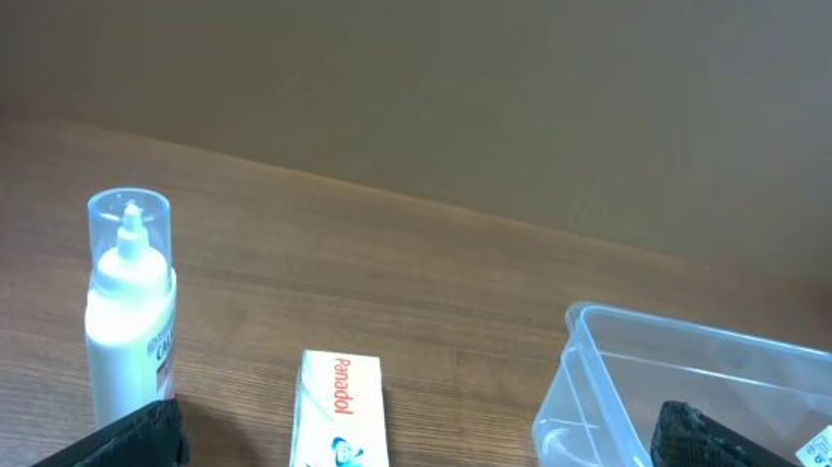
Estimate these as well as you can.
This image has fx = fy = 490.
Is the bottle near (130, 302) within 2 in of the gripper's line of approach? Return JSON. -> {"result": false}
Along the gripper's forward direction, how far do the fingertips have left to the container near (776, 389)? Give it in inches. Return JSON. -> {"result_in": 7.2}
What forward advance puts the fingertips level with the bottle near (130, 302)? Give it in inches. Return JSON. -> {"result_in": 3.9}
Which side of the fingers is the container near (776, 389) on, and how far over? Give it in inches. Return JSON. Use signs: + is left. -> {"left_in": -9.5}
